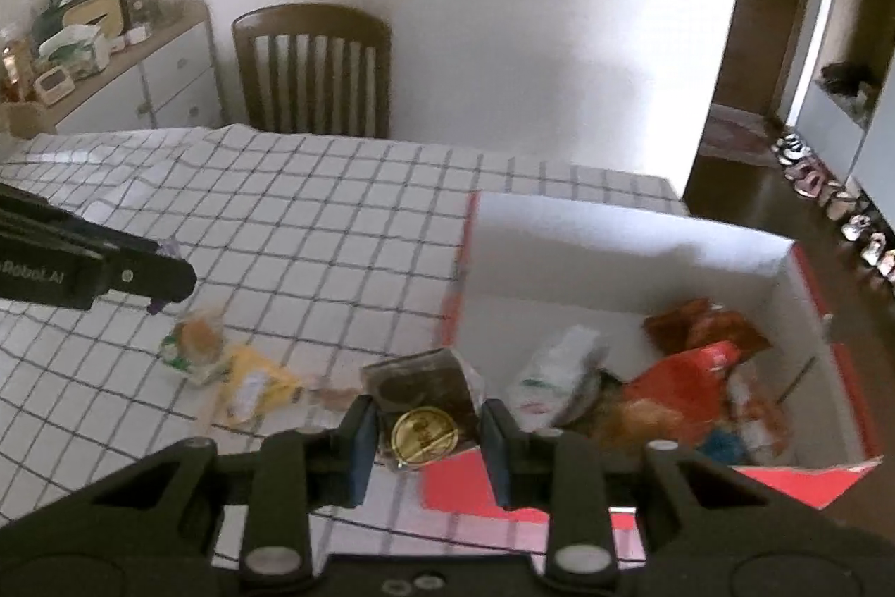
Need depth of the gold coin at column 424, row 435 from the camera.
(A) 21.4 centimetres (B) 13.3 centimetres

(B) 13.3 centimetres

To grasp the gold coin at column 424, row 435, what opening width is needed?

1.7 centimetres

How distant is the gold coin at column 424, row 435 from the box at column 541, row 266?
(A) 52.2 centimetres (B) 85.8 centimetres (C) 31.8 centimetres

(C) 31.8 centimetres

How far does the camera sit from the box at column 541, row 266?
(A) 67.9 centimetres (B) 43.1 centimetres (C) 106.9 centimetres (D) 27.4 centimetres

(B) 43.1 centimetres

